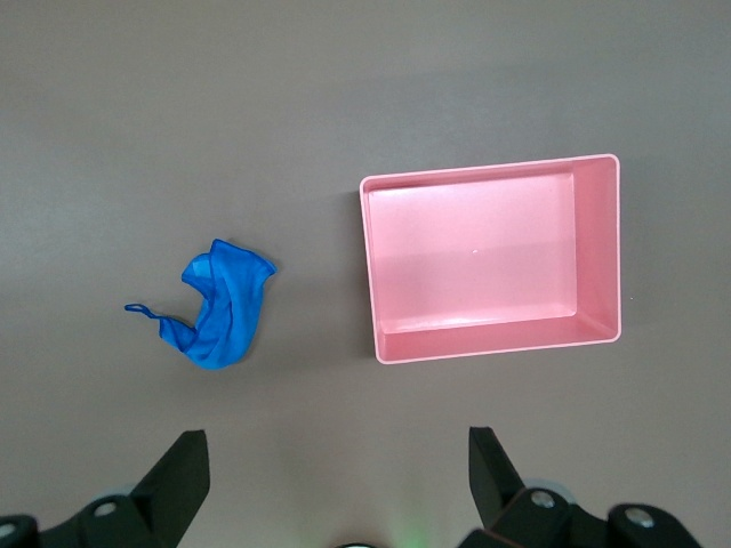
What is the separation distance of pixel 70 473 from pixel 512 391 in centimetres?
72.6

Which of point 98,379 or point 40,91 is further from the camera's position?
point 98,379

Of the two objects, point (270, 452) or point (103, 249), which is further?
point (270, 452)

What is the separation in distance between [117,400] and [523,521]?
0.75 m

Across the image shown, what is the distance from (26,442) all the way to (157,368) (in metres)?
0.25

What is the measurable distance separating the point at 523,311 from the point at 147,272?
56.9 centimetres

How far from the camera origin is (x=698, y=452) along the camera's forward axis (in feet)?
2.32

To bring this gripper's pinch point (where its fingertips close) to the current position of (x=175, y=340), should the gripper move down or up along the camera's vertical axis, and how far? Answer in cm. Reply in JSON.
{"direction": "down", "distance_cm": 3.6}

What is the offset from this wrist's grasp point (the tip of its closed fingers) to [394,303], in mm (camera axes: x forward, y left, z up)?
(503, -50, 19)

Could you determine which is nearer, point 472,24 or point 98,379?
point 472,24

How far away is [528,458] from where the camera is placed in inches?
27.89

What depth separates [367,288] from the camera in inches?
26.09

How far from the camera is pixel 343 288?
2.176 feet

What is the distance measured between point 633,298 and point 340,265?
0.45 meters

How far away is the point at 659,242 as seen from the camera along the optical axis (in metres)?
0.65

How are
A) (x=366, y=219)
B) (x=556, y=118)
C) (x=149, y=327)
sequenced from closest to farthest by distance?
(x=366, y=219)
(x=556, y=118)
(x=149, y=327)

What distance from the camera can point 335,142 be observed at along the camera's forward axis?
62.8 cm

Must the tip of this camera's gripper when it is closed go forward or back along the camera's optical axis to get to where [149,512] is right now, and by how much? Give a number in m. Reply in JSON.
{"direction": "back", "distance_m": 0.052}

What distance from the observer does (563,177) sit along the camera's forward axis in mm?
636

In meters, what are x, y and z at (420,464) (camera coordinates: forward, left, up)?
(0.710, -0.085, -0.304)

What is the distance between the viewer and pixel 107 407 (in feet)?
2.28

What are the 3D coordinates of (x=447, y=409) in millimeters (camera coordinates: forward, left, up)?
(694, -124, -210)

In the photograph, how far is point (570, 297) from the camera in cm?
66.5

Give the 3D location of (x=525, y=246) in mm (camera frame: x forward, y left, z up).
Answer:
(651, -232, 44)

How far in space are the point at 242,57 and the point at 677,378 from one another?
81.0 cm

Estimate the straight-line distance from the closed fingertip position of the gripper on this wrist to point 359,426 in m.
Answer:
0.56

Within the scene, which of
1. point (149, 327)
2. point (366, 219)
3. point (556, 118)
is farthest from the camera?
point (149, 327)
